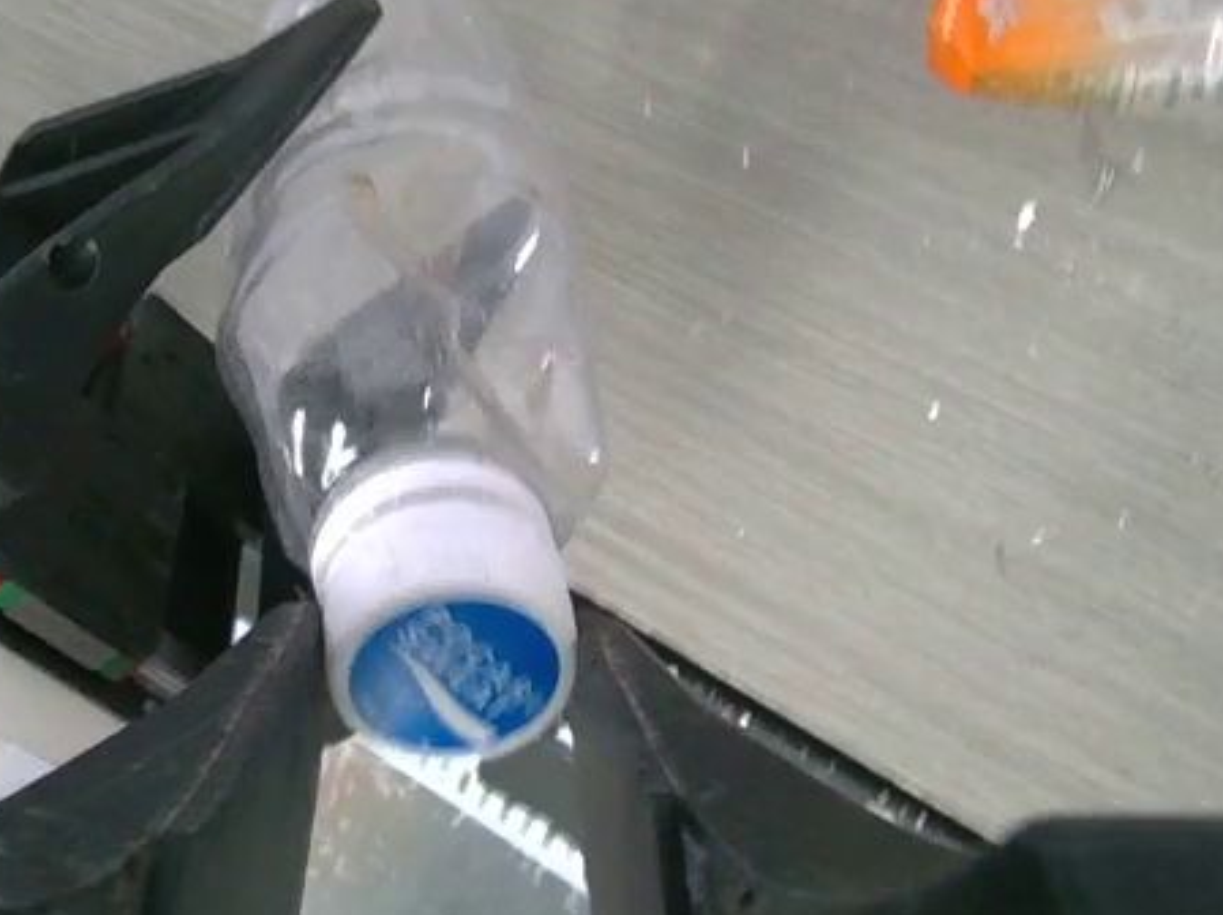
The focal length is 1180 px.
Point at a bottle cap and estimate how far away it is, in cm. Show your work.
Position in the image: (431, 556)
Edges: (420, 456), (467, 752)
Apparent size = sqrt((467 - 420)^2 + (752 - 456)^2) = 300 px
Physical size ≈ 3.9 cm
Depth = focal length * physical size / apparent size = 1180 * 3.9 / 300 = 15.3 cm
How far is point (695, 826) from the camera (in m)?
0.078
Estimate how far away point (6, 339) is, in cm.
18.3
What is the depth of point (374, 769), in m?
0.547
